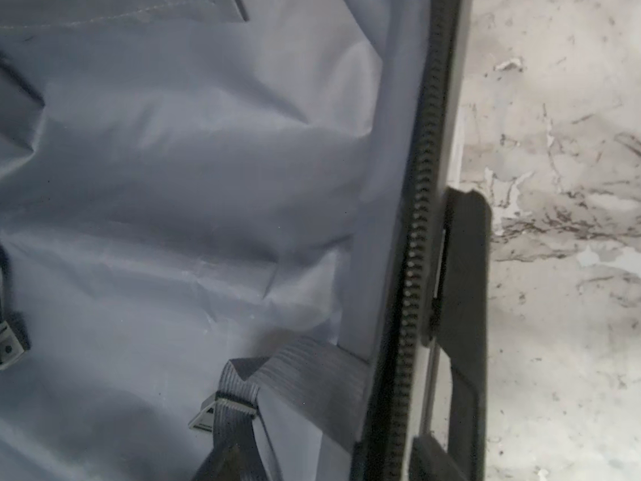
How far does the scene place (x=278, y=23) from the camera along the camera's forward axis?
0.593 ft

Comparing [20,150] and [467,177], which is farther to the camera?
[20,150]

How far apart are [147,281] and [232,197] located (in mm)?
71

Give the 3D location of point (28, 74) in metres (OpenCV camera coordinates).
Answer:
(-0.203, -0.107, 0.263)

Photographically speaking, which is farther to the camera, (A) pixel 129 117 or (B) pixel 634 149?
(A) pixel 129 117

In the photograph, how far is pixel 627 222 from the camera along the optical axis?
164 millimetres

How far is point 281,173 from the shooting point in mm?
196

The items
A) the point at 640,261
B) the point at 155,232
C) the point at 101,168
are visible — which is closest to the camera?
the point at 640,261

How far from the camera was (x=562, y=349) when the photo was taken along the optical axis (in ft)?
0.548

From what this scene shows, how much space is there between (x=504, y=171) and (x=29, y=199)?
1.023 feet

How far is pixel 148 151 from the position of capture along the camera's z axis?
9.16 inches

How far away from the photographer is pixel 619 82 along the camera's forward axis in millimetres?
171

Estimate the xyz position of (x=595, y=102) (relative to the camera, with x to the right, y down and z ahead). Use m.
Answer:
(0.124, -0.058, 0.174)

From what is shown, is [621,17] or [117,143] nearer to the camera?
[621,17]

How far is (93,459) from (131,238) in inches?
4.85

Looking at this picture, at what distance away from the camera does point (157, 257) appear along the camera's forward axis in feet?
0.714

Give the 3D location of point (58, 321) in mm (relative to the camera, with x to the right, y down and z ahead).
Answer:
(-180, 52, 257)

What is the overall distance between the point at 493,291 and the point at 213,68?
17.4 cm

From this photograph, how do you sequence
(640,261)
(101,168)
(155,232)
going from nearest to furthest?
(640,261)
(155,232)
(101,168)

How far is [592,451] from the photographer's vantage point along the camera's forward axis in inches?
6.26

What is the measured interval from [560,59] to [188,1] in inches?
6.88

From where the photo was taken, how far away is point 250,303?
0.194 metres

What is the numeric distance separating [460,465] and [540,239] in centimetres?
11.8
